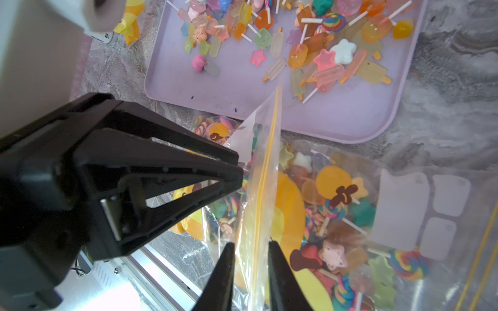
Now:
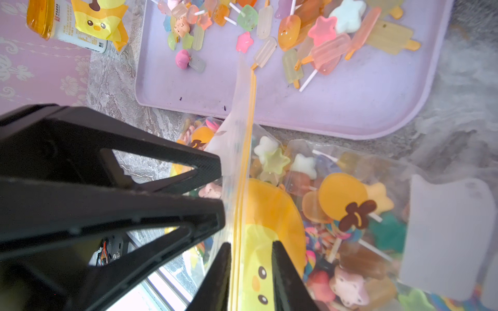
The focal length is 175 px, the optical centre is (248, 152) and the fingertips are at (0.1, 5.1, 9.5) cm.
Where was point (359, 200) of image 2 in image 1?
[346, 185]
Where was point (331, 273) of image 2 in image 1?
[319, 245]
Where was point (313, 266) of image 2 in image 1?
[306, 240]
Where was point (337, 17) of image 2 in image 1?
[335, 51]
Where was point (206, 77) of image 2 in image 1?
[220, 81]
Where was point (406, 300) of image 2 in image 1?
[373, 262]
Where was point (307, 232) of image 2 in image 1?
[305, 212]
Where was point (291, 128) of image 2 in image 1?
[294, 131]
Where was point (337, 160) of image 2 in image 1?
[329, 158]
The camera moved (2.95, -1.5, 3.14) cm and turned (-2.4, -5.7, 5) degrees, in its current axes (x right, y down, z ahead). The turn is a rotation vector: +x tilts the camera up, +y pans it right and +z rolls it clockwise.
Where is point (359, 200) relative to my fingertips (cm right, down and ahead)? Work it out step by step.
Same point in image 1: (346, 185)
Lens distortion: small
With the camera's turn undone = (346, 185) rotated by (2.4, 5.7, -5) degrees = (372, 169)
Shift in y = 169 - 200 = -31 px
Pixels from centre = 169 - 152 = 17 px
Depth = (focal length * move down - pixels from centre * move ahead) / shift = (175 * (-1.5) - 17 * 3.14) / (-31) = (-262.5 - 53.38) / (-31) = -315.88 / (-31) = 10.2 cm
Right of the camera ~ 6.4 cm
Down from the camera ~ 2.6 cm
Offset = (right, down, depth) - fingertips = (6.4, 2.6, 10.2) - (0.1, 5.1, 9.5) = (6.3, -2.5, 0.7) cm
Is that point where the fingertips would close? no
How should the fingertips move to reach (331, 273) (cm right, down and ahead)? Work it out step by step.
Same point in image 1: (319, 245)
Lens distortion: small
With the camera's turn undone = (319, 245) rotated by (2.4, 5.7, -5) degrees = (346, 233)
Shift in y = 233 - 273 = -40 px
Pixels from centre = 233 - 152 = 81 px
Depth = (focal length * move down - pixels from centre * move ahead) / shift = (175 * (-1.5) - 81 * 3.14) / (-40) = (-262.5 - 254.34) / (-40) = -516.84 / (-40) = 12.9 cm
Right of the camera ~ 6.1 cm
Down from the camera ~ 8.3 cm
Offset = (right, down, depth) - fingertips = (6.1, 8.3, 12.9) - (0.1, 5.1, 9.5) = (6.0, 3.2, 3.4) cm
Is that point where the fingertips would close? no
